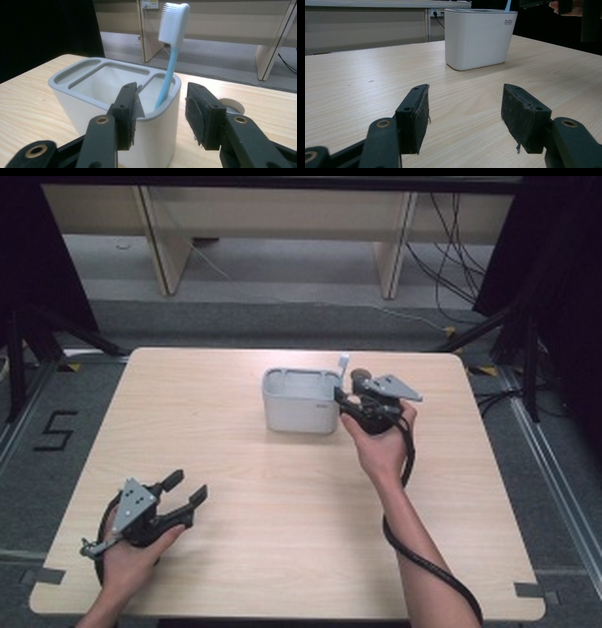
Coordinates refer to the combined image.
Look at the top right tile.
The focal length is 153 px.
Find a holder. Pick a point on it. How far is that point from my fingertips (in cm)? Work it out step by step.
Where the fingertips would meet: at (466, 94), depth ~ 11.4 cm
Holder: at (478, 38), depth ~ 29.0 cm
Ahead = object depth - fingertip depth = 29.0 - 11.4 = 17.6 cm
Right of the fingertips ~ 3.8 cm
Down from the fingertips ~ -9.4 cm
Straight-line distance = sqrt(ahead**2 + right**2 + down**2) = sqrt(17.6**2 + 3.8**2 + (-9.4)**2) = 20.3 cm
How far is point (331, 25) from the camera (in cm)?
122.2
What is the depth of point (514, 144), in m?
0.161
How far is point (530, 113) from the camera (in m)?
0.072
